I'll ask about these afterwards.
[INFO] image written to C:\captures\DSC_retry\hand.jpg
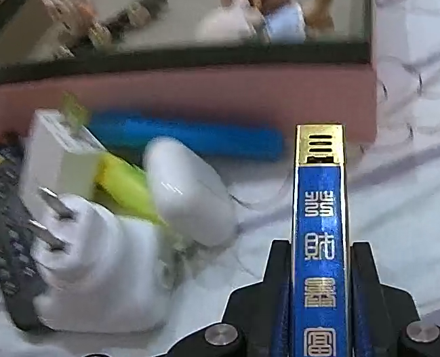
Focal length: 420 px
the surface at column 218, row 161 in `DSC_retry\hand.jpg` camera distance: 8.1 inches.
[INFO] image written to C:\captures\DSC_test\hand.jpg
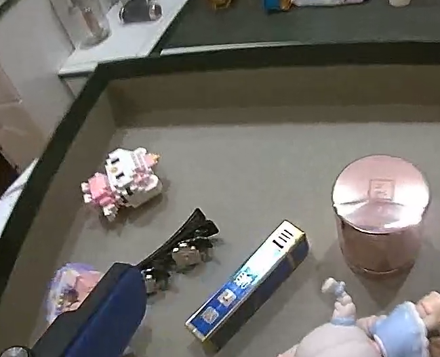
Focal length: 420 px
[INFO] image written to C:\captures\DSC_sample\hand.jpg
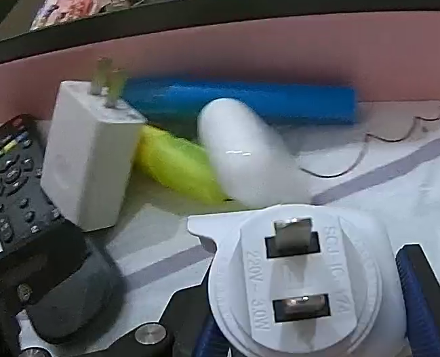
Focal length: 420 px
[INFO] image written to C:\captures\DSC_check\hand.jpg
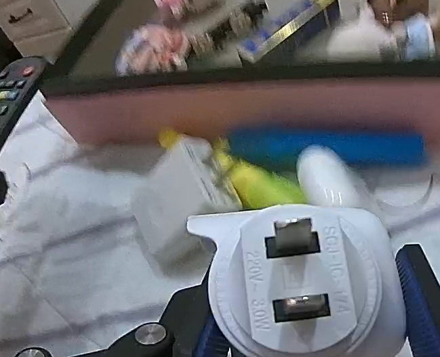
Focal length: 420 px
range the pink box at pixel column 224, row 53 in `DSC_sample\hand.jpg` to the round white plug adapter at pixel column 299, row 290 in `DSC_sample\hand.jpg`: 4.3 inches.
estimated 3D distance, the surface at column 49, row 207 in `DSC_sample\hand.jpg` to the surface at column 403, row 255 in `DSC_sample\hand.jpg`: 5.9 inches.
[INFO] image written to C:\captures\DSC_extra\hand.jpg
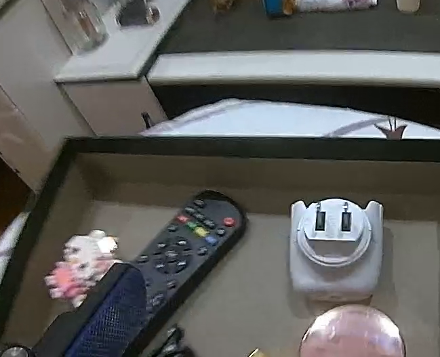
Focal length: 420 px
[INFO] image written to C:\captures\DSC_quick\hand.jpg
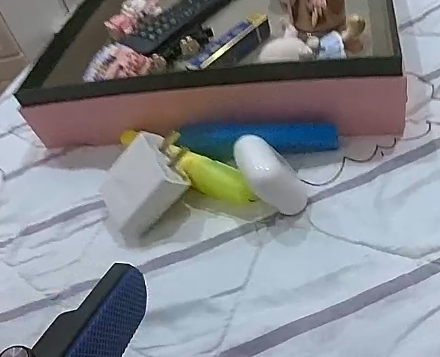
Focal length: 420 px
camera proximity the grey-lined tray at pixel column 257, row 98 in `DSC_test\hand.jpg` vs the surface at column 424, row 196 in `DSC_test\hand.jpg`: The surface at column 424, row 196 in `DSC_test\hand.jpg`.
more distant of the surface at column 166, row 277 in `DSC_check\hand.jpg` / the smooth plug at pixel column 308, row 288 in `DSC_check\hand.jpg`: The surface at column 166, row 277 in `DSC_check\hand.jpg`.
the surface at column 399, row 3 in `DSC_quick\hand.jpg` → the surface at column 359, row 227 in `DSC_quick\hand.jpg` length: 9.2 inches.
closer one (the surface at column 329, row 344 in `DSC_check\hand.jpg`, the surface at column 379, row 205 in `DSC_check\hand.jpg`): The surface at column 329, row 344 in `DSC_check\hand.jpg`.
